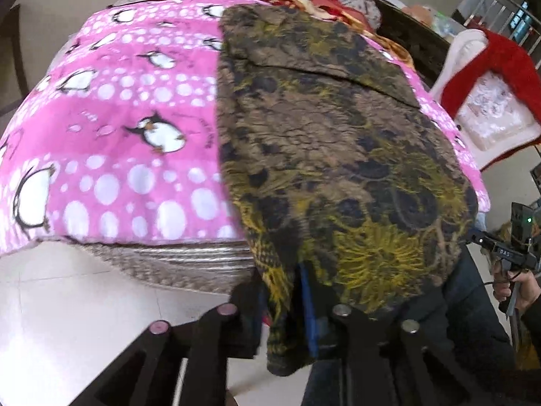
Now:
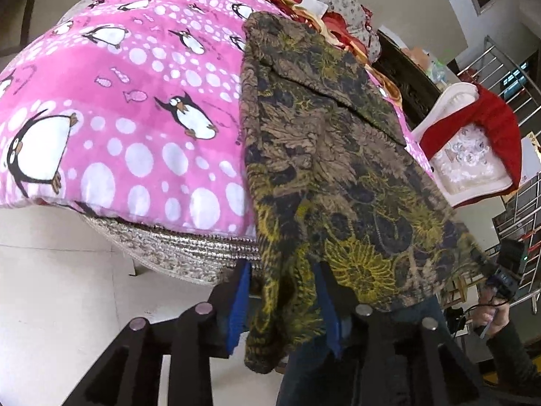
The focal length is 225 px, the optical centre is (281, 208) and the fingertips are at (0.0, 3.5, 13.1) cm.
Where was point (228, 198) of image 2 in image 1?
[194, 204]
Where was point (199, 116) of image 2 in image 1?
[168, 130]
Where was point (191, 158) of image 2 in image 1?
[158, 174]
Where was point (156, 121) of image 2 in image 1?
[123, 149]
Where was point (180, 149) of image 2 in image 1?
[146, 168]
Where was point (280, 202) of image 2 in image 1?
[266, 199]
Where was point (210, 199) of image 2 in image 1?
[176, 209]
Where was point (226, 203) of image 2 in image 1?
[192, 210]
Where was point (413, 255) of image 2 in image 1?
[440, 228]
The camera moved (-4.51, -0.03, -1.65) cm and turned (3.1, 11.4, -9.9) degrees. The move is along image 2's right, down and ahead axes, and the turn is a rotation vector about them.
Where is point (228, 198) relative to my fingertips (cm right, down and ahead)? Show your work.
In image 1: (194, 204)
Lens distortion: small
Corrected for the turn = (194, 204) rotated by (-3.1, -11.4, 9.9) degrees = (139, 196)
Disparity in x = 139 - 228 = -89 px
Pixels from centre = 139 - 281 = -142 px
Depth = (focal length * move right - pixels from centre * move ahead) / disparity = (225 * (-4.51) - (-142) * (-1.65)) / (-89) = (-1014.75 - 234.3) / (-89) = -1249.05 / (-89) = 14.0 cm
Right of the camera: about -3.4 cm
Down from the camera: about -0.7 cm
Offset = (right, down, depth) - fingertips = (-3.4, -0.7, 14.0) - (0.0, 3.5, 13.1) = (-3.4, -4.2, 0.9) cm
Between the fingers? no
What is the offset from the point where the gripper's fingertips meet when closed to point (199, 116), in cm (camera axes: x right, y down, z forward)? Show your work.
In image 1: (168, 130)
Lens distortion: too large to triangulate
Depth: about 15.7 cm
Right of the camera: about -6.4 cm
Down from the camera: about -7.2 cm
Offset = (right, down, depth) - fingertips = (-6.4, -7.2, 15.7) - (0.0, 3.5, 13.1) = (-6.4, -10.7, 2.6) cm
Between the fingers? no
